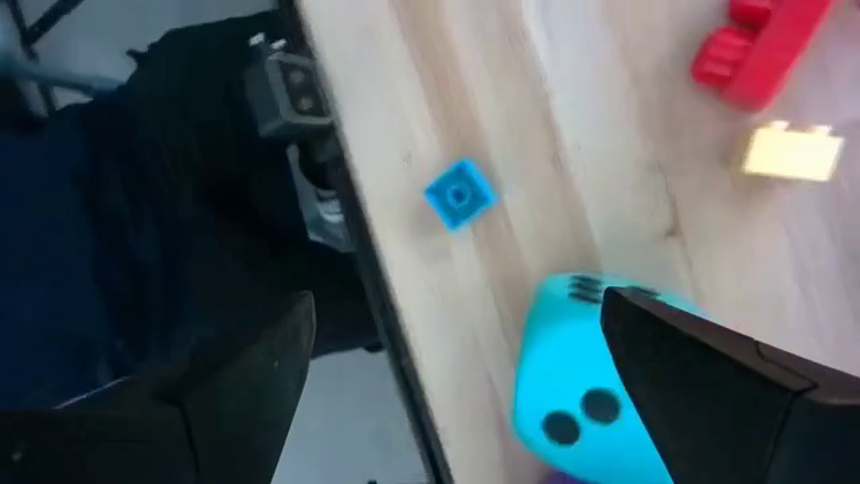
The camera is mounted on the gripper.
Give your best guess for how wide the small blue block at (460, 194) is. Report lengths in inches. 1.4
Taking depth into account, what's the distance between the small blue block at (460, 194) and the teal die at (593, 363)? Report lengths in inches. 4.8
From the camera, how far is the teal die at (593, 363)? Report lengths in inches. 7.4
